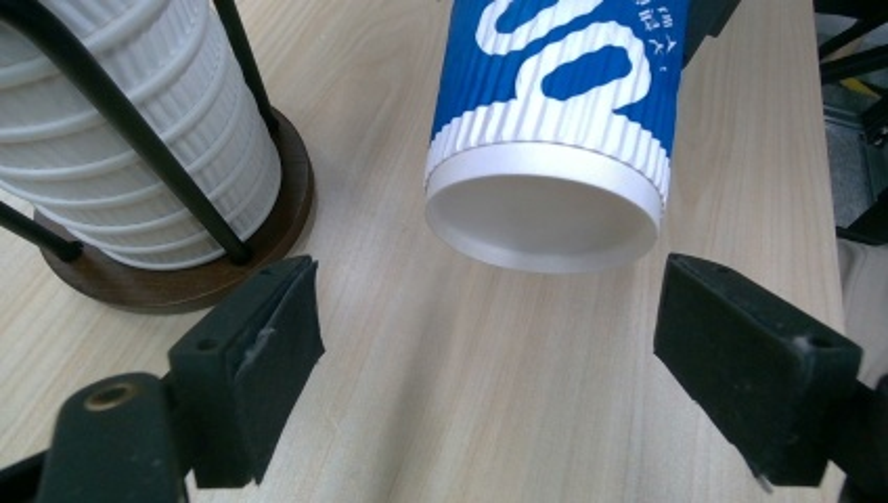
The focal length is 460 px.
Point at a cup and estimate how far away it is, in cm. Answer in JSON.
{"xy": [553, 128], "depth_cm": 8.9}
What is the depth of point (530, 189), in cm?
9.4
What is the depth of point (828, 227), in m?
0.220
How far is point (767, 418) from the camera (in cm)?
6.6
